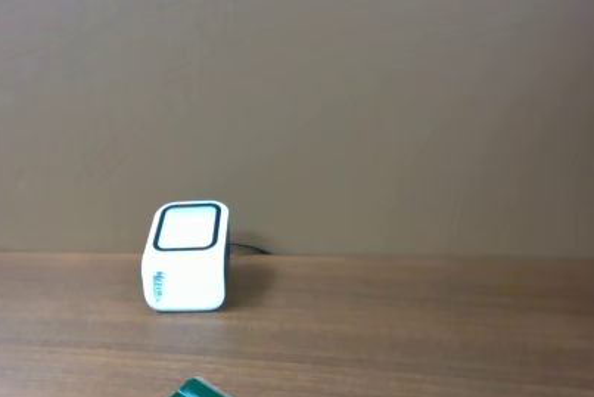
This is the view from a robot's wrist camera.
[request] What's the depth to the white barcode scanner?
[reply] 52.4 cm
[request] What gripper opening do I need for the white barcode scanner?
[reply] 9.1 cm
